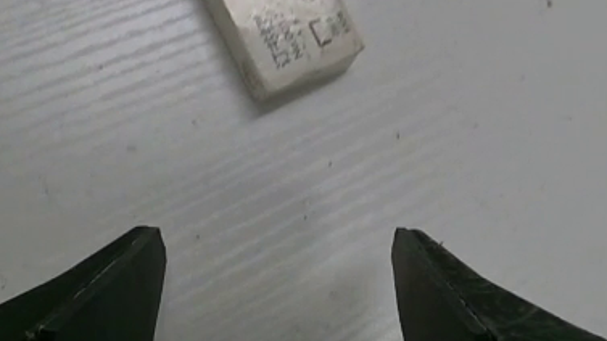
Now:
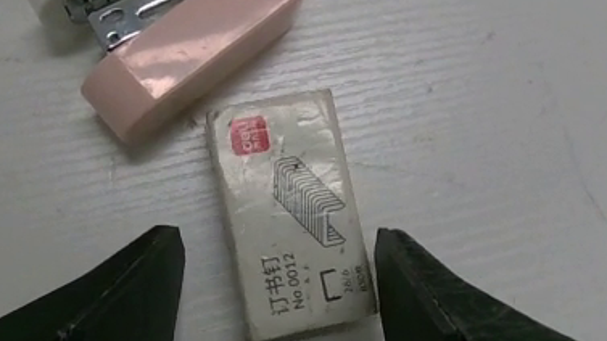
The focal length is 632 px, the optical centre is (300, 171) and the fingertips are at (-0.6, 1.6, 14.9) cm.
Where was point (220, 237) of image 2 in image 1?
[202, 12]
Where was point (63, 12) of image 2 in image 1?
out of view
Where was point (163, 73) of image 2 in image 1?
out of view
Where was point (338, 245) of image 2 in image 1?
out of view
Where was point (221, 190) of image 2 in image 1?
out of view
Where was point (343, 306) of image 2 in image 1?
[335, 47]
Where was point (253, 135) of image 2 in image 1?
out of view
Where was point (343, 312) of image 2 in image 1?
[337, 52]
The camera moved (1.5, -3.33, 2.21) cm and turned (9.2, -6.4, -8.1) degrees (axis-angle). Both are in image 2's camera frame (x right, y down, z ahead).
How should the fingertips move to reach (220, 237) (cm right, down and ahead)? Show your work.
In image 1: (202, 12)
Lens distortion: small
Corrected for the turn = (202, 12) rotated by (-9.2, 6.4, 8.1) degrees = (290, 111)
Shift in y = 111 - 237 = -126 px
Pixels from centre = 111 - 171 = -60 px
Depth = (focal length * move down - pixels from centre * move ahead) / shift = (632 * (-3.33) - (-60) * 2.21) / (-126) = (-2104.56 - (-132.6)) / (-126) = -1971.96 / (-126) = 15.7 cm
Right of the camera = (x - centre x) * depth / focal length = (220 - 300) * 15.7 / 632 = -2.0 cm
Down from the camera = (y - centre y) * depth / focal length = (237 - 171) * 15.7 / 632 = 1.6 cm
Offset = (right, down, depth) - fingertips = (-2.0, 1.6, 15.7) - (-0.6, 1.6, 14.9) = (-1.4, 0.0, 0.8) cm
Is that point where the fingertips would close? yes
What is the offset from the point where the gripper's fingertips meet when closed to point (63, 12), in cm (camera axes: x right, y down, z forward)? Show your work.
In image 1: out of view, so can't triangulate
Depth by eye ≈ 14.5 cm
Right of the camera = (x - centre x) * depth / focal length = (63 - 300) * 14.5 / 632 = -5.4 cm
Down from the camera = (y - centre y) * depth / focal length = (12 - 171) * 14.5 / 632 = -3.6 cm
Offset = (right, down, depth) - fingertips = (-5.4, -3.6, 14.5) - (-0.6, 1.6, 14.9) = (-4.8, -5.2, -0.4) cm
Is that point where the fingertips would close? no
